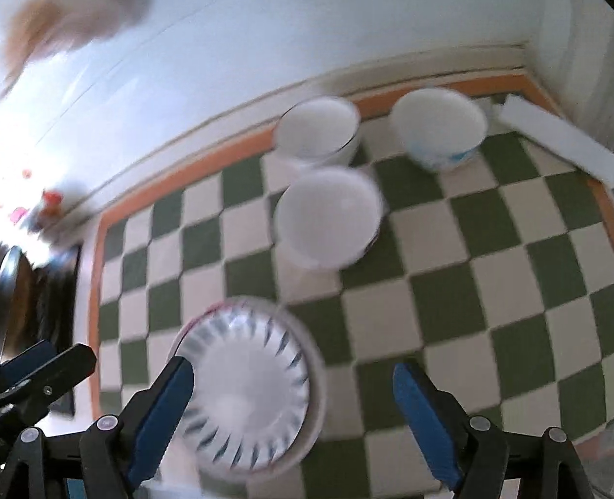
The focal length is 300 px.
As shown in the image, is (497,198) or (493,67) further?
(493,67)

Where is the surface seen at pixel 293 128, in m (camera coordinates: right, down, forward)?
(-0.017, -0.166, 0.388)

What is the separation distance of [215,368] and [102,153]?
44.8 centimetres

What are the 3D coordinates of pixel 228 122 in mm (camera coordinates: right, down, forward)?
(-129, -217, 467)

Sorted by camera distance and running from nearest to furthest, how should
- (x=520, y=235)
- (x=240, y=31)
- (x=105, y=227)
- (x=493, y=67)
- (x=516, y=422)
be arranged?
(x=516, y=422)
(x=520, y=235)
(x=240, y=31)
(x=493, y=67)
(x=105, y=227)

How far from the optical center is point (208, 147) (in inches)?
19.74

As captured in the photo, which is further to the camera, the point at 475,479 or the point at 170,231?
the point at 170,231

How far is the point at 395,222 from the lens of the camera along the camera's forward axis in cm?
34.7

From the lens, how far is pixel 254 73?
398 mm

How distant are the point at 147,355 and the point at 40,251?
24.93 inches

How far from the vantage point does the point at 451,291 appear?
0.298 metres

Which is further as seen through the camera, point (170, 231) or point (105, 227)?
point (105, 227)

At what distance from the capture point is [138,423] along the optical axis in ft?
0.215

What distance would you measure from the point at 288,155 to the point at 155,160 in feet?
0.972

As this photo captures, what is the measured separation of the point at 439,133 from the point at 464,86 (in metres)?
0.154

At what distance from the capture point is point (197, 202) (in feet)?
1.512

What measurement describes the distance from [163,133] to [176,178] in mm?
90

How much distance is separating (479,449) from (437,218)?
1.013 feet

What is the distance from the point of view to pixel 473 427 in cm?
6.6

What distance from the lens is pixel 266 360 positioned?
31.2 centimetres

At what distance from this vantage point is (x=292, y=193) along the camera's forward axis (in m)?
0.343

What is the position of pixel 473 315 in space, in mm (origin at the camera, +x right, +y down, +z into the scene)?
(179, 66, 281)

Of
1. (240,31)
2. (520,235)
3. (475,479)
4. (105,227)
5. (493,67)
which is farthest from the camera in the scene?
(105,227)
